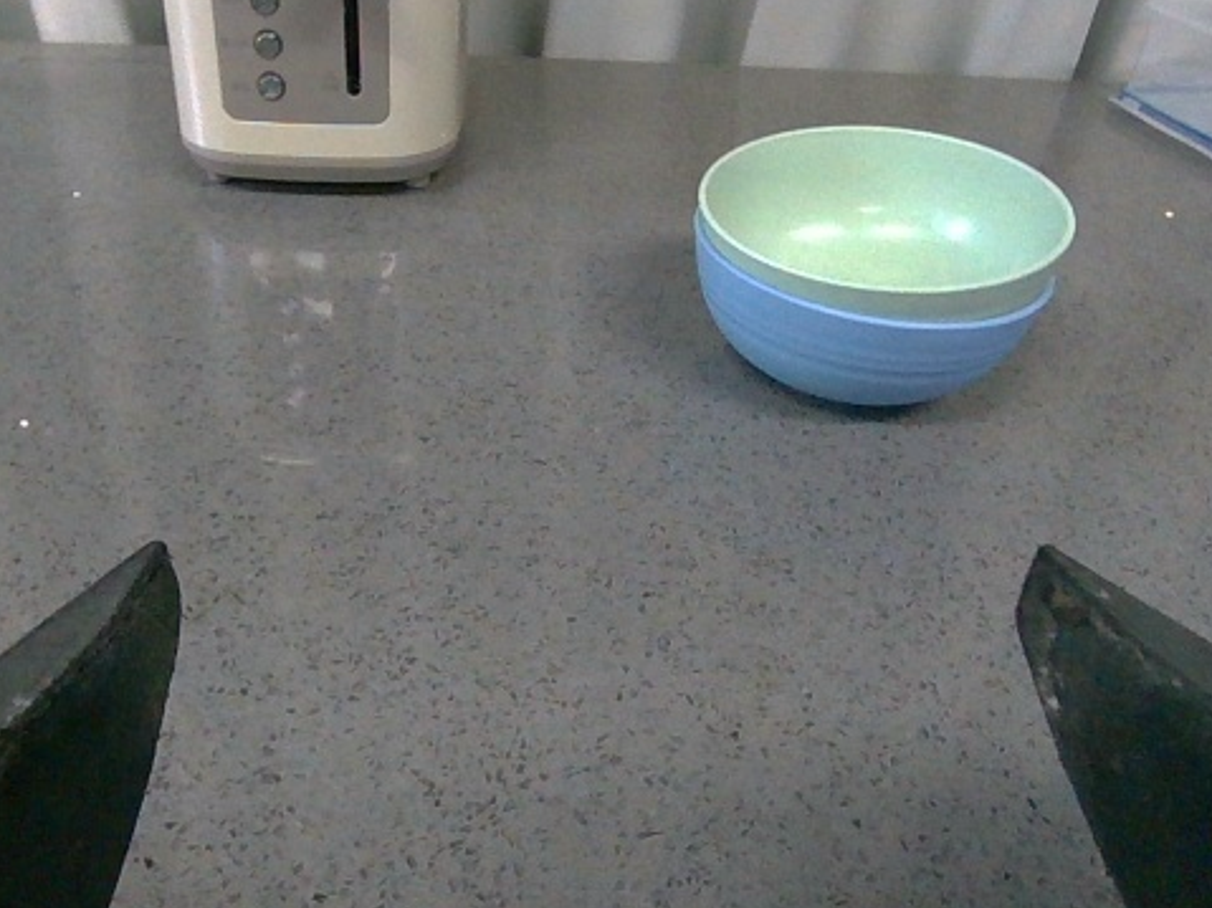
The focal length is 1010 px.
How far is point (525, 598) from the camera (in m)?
0.300
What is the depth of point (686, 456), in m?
0.360
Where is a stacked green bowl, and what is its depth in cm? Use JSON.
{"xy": [884, 218], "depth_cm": 44.3}
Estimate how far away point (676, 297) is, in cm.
45.7
